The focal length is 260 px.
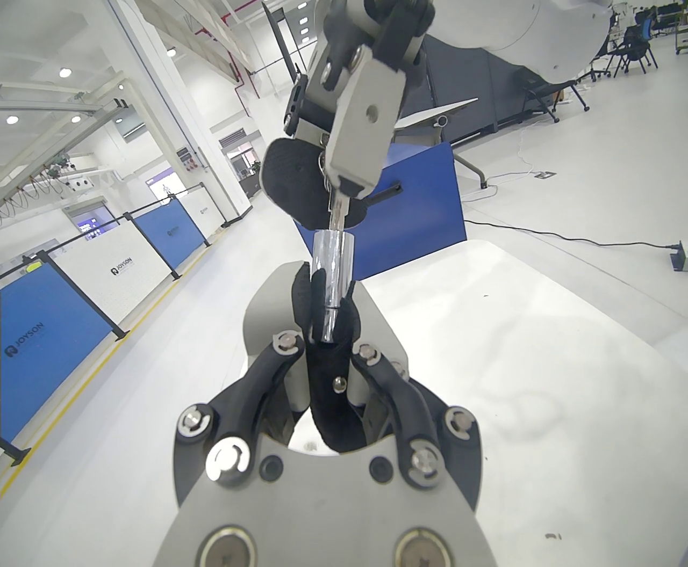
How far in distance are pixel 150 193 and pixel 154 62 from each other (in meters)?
2.48

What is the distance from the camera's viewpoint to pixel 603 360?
275 millimetres

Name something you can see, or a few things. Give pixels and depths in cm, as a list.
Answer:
- lock (335,269): 11.5 cm
- silver key (337,215): 12.5 cm

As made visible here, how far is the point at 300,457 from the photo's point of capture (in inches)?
2.38

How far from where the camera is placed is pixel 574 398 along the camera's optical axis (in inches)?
10.27

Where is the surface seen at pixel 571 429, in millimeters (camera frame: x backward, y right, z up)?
(-241, 244, -142)

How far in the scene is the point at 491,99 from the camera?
10.853 feet

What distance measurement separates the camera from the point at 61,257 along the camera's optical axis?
2542mm

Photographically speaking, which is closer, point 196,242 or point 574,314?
point 574,314

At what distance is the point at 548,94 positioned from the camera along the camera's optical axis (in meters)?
3.16

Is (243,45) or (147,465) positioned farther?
(243,45)

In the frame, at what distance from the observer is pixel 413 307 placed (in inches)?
19.45

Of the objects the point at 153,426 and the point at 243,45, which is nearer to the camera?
the point at 153,426

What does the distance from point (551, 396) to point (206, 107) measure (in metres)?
8.23

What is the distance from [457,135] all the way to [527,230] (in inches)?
113.81

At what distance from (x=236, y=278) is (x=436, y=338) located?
111.62 inches

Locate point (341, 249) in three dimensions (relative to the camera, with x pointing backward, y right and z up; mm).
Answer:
(-117, 5, 17)

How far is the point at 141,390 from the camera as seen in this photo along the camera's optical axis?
1.82 metres
